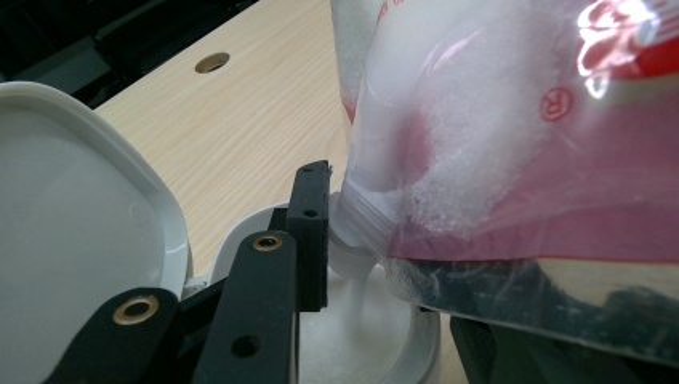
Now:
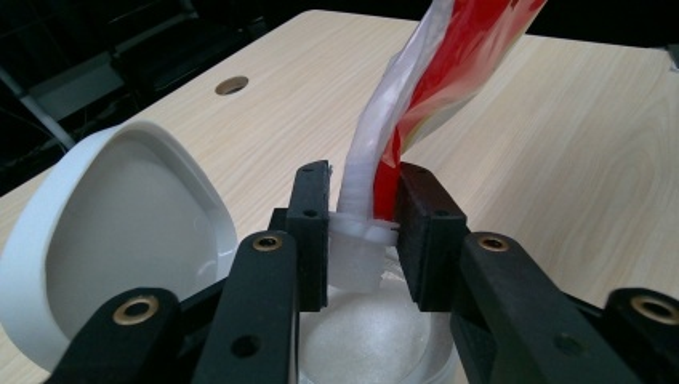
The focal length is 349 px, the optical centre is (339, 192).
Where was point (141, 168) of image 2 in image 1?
[48, 147]
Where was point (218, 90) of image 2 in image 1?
[198, 68]
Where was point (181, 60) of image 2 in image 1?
[167, 40]
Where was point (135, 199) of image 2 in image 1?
[39, 185]
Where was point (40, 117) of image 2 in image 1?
hidden
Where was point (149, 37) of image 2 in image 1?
[134, 18]
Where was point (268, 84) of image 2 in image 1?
[250, 59]
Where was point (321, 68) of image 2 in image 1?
[306, 40]
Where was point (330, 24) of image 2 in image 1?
out of view
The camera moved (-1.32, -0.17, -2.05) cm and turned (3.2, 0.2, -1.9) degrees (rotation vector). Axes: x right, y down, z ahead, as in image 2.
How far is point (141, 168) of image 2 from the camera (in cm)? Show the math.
Match in image 1: (48, 147)
Lens distortion: small
Corrected for the turn = (48, 147) rotated by (-3.2, -0.2, 1.9) degrees = (49, 157)
Disparity in x = 49 - 141 = -92 px
Pixels from centre = 49 - 339 = -290 px
Depth = (focal length * move right - pixels from centre * move ahead) / disparity = (349 * (-1.32) - (-290) * (-2.05)) / (-92) = (-460.68 - 594.5) / (-92) = -1055.18 / (-92) = 11.5 cm
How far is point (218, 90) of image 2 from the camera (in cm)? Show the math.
Match in image 1: (198, 68)
Lens distortion: small
Corrected for the turn = (198, 68) rotated by (-3.2, -0.2, 1.9) degrees = (203, 85)
Disparity in x = 203 - 218 = -15 px
Pixels from centre = 203 - 339 = -136 px
Depth = (focal length * move right - pixels from centre * move ahead) / disparity = (349 * (-1.32) - (-136) * (-2.05)) / (-15) = (-460.68 - 278.8) / (-15) = -739.48 / (-15) = 49.3 cm
